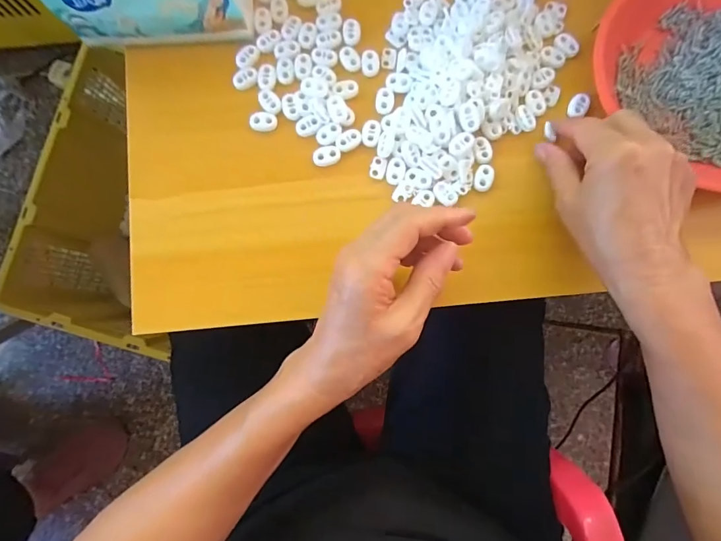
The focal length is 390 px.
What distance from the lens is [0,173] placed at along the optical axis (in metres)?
0.86

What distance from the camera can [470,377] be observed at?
377mm

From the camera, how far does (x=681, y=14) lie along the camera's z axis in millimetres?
338

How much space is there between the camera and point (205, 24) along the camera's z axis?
12.31 inches

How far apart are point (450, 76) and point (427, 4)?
0.07 metres

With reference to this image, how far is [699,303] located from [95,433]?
99.6cm

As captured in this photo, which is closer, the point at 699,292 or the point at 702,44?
the point at 699,292

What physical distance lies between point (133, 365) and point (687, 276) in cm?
91.9

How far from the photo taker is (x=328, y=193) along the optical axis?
32.9 cm

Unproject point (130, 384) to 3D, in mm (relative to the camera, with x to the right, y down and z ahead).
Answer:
(-482, 240, 826)

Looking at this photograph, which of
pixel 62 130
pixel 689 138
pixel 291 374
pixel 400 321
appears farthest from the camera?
pixel 62 130

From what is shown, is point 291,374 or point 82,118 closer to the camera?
point 291,374

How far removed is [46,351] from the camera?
83.7 centimetres

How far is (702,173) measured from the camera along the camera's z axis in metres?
0.32

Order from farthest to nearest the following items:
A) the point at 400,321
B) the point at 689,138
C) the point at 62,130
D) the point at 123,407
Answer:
the point at 123,407, the point at 62,130, the point at 689,138, the point at 400,321

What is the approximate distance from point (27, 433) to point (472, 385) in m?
0.94

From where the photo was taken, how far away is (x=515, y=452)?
0.36m

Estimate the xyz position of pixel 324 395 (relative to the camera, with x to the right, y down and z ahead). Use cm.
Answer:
(-2.3, 7.9, 25.0)

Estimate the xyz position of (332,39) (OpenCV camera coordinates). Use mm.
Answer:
(-24, -197, 336)

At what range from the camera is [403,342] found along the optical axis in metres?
0.24

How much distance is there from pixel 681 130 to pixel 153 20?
0.44 m

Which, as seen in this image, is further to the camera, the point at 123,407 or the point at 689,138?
the point at 123,407

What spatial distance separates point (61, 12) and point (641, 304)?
463mm
